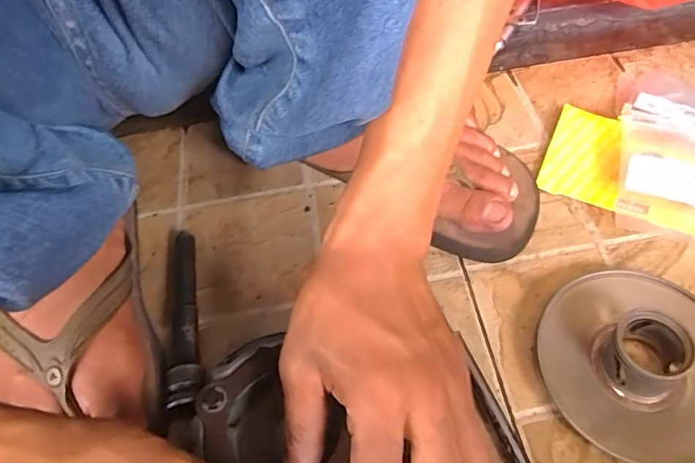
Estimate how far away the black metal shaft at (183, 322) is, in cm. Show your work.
Endpoints: (184, 230), (184, 410)
True size ~ 11.9 cm
Size in pixels = 410 - 230 = 180 px
Focal length ~ 540 px
Distance from the camera = focal length * true size / size in pixels = 540 * 11.9 / 180 = 35.7 cm
